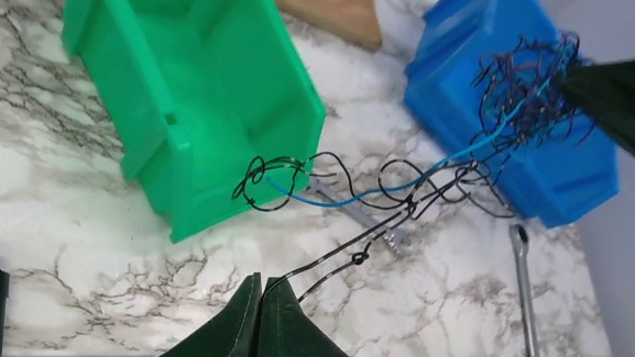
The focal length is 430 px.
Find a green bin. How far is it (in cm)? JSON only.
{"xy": [184, 46], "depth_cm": 33.3}
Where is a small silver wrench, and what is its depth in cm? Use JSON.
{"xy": [394, 236], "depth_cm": 42.9}
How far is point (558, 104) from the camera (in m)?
0.33
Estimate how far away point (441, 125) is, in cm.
50.2
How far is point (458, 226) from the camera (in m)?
0.51
